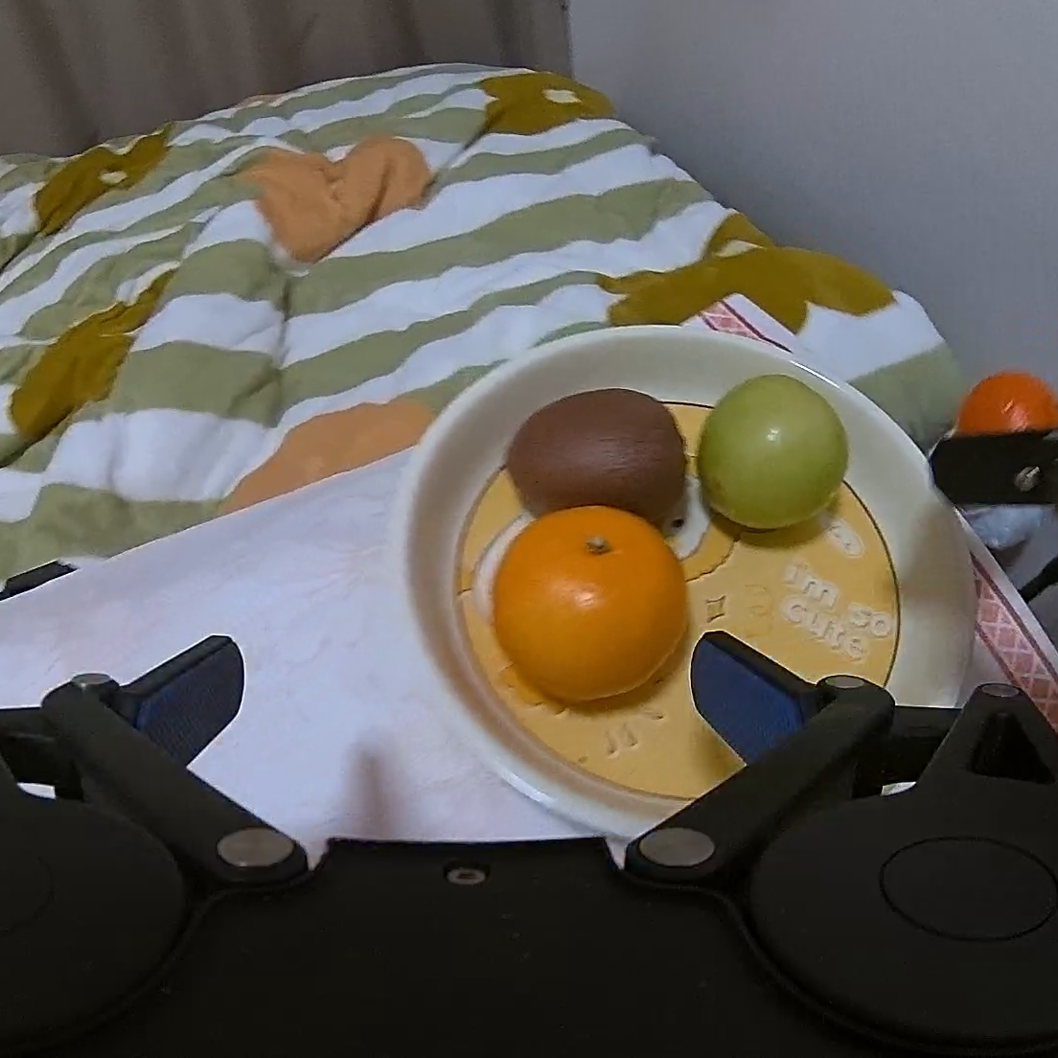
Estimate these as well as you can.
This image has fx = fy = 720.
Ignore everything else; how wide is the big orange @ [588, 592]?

56 mm.

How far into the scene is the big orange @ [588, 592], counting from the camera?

189 mm.

